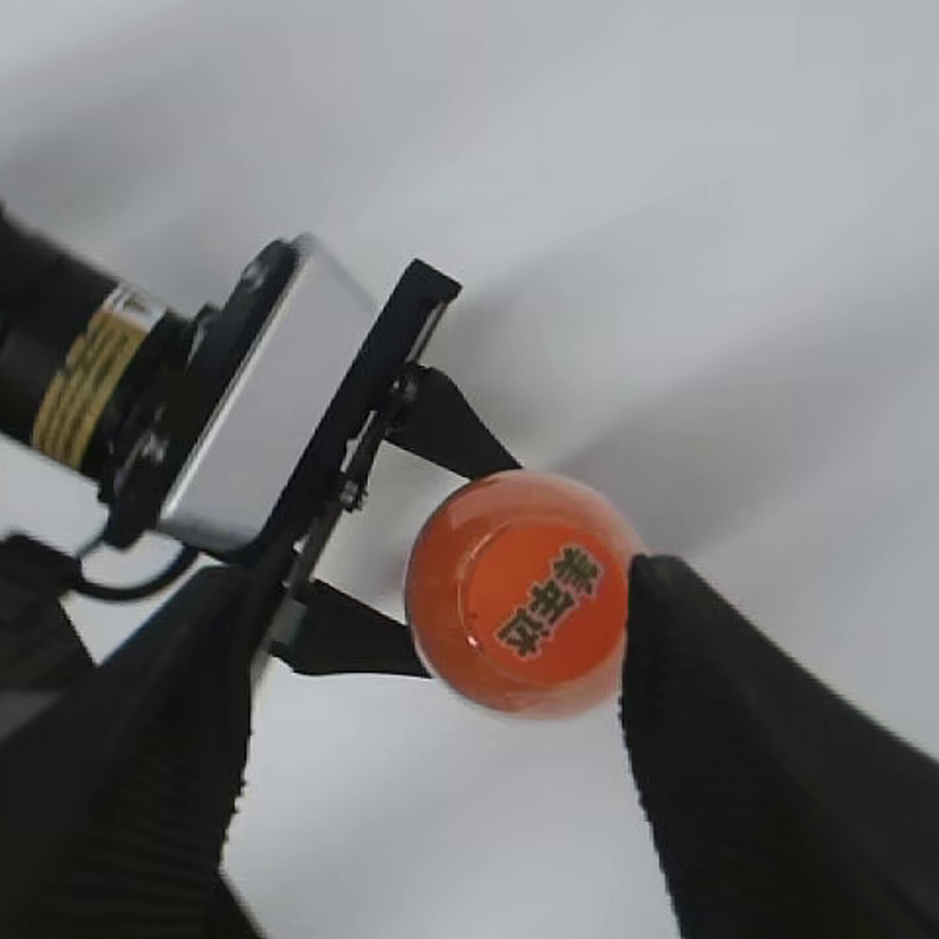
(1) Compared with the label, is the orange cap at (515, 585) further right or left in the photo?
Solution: right
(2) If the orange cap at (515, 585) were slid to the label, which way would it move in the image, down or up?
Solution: up
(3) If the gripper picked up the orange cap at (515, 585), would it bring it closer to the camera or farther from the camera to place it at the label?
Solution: farther
